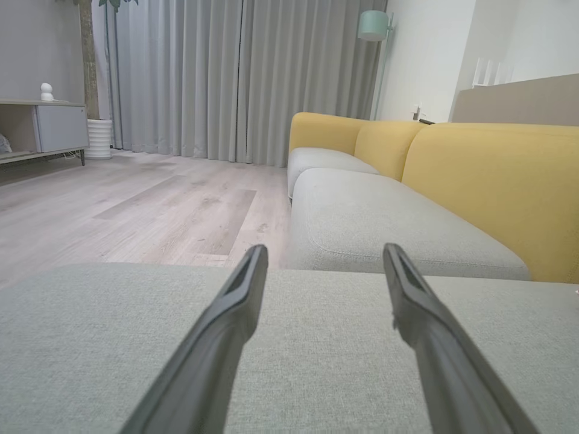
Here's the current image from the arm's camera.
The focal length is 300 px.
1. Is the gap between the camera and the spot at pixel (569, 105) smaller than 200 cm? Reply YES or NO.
YES.
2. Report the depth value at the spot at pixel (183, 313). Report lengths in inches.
The camera is 12.4 in from the spot at pixel (183, 313).
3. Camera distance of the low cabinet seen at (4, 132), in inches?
82.3 in, roughly.
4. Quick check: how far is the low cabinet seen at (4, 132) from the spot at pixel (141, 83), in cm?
Around 162.0 cm.
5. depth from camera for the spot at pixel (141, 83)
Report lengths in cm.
Roughly 341.2 cm.
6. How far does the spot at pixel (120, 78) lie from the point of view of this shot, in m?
Roughly 3.393 m from the viewpoint.
